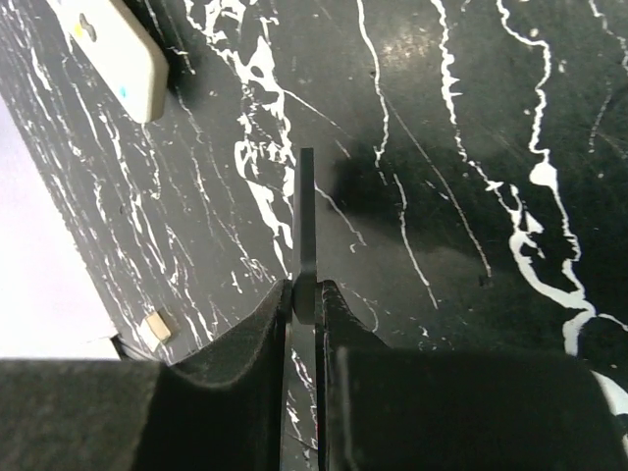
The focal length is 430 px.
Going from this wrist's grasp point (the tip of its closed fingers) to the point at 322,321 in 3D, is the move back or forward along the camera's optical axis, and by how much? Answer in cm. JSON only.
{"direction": "back", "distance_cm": 3.8}

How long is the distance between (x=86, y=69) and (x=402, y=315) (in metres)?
0.315

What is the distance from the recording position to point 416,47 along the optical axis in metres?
0.128

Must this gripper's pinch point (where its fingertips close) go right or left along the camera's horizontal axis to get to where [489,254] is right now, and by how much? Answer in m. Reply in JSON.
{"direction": "right", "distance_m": 0.061}

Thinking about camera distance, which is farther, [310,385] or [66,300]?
[66,300]

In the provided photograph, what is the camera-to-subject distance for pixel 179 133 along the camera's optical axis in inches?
10.43

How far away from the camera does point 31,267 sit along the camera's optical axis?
65.9 cm

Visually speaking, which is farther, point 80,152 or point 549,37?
point 80,152

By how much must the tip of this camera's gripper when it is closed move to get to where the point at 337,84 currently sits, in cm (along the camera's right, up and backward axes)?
(1.2, 7.5, -0.8)

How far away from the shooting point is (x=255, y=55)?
18.4 cm

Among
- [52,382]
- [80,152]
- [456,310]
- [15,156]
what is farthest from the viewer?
[15,156]

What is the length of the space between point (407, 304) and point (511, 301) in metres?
0.046

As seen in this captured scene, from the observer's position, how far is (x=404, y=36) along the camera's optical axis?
13.0cm

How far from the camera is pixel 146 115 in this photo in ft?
0.795

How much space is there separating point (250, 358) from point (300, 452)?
29.3 cm

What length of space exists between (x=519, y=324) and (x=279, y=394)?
0.275 feet

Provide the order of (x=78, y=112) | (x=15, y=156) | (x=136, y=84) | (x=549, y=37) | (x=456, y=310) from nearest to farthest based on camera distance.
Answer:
(x=549, y=37)
(x=456, y=310)
(x=136, y=84)
(x=78, y=112)
(x=15, y=156)

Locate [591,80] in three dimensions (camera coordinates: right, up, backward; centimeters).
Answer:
(6.6, 3.7, -9.9)

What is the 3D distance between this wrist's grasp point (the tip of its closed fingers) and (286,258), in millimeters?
82

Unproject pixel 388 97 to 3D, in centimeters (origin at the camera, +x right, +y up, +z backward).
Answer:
(2.5, 4.6, -14.3)

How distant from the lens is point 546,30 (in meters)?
0.101

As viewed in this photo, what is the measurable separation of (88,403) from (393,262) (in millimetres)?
148

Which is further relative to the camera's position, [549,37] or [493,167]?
[493,167]

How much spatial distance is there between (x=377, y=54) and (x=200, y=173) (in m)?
0.155

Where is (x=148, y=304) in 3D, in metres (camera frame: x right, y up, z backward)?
(-0.186, -0.078, -0.484)

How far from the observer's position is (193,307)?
37.5 centimetres

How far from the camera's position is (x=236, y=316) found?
1.018 feet
